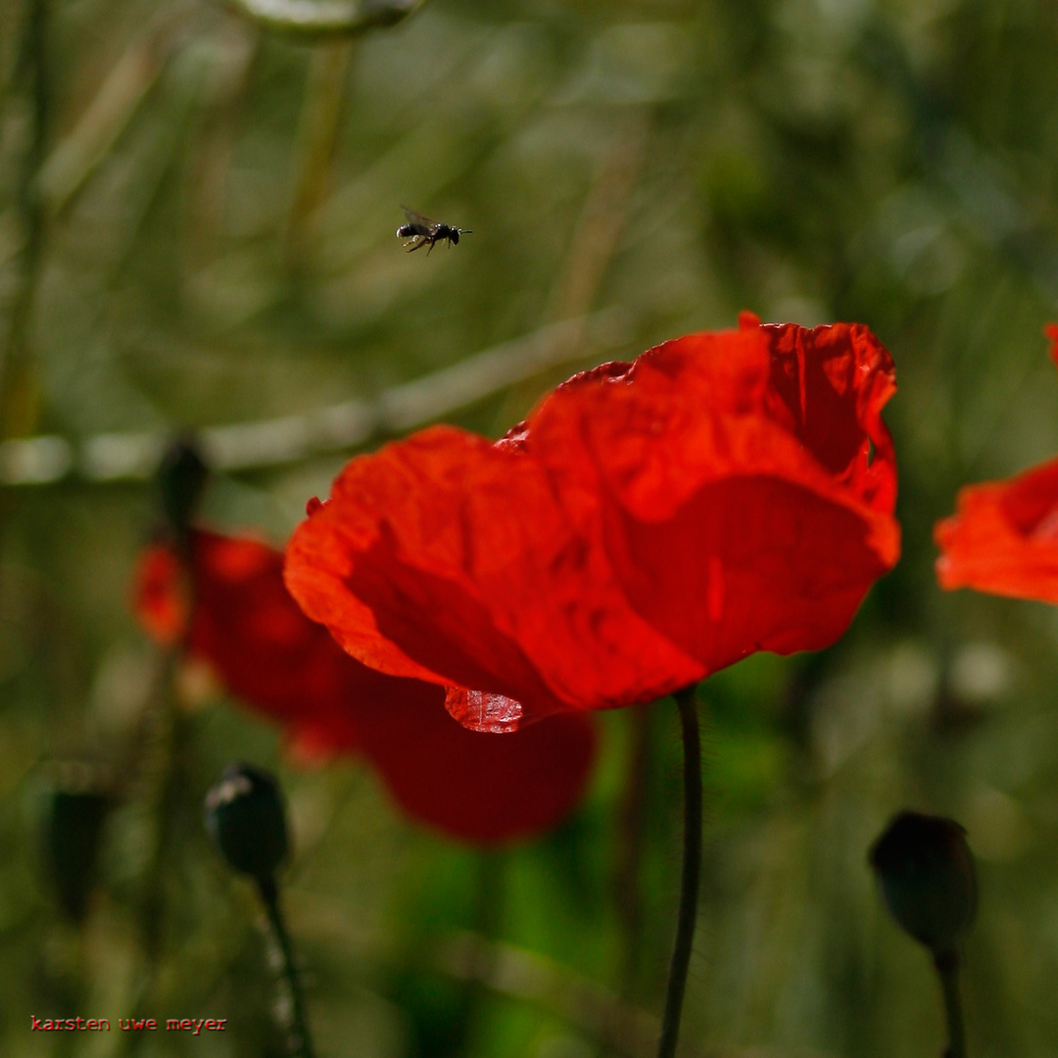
At full length, the dark seed pod located at (75,832) measures close to 0.02 m.
Physically, the red poppy flower located at (620,528) is about 0.06 m in length.
The depth of the dark seed pod located at (75,832) is 0.26 m.
